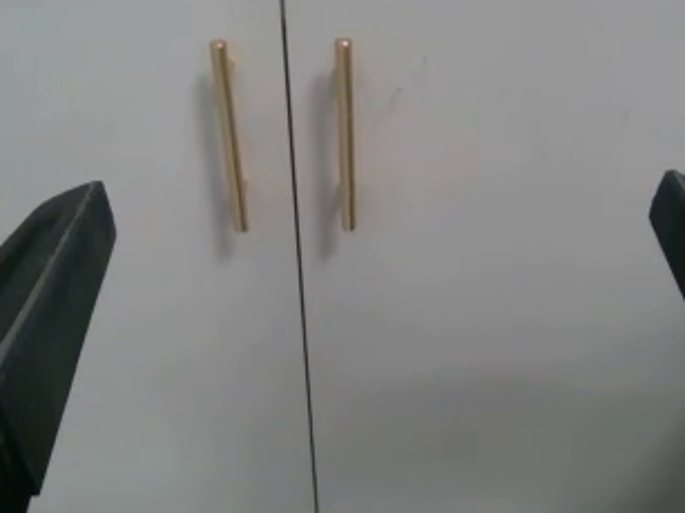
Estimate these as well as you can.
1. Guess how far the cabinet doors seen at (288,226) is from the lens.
54.0 cm
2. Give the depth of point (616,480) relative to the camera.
74.2 cm
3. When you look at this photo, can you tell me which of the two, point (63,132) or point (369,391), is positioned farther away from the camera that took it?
Point (369,391)
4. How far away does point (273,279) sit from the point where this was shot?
57.1 cm
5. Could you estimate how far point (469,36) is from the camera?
45.6 cm
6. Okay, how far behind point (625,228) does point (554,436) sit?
14.7 cm
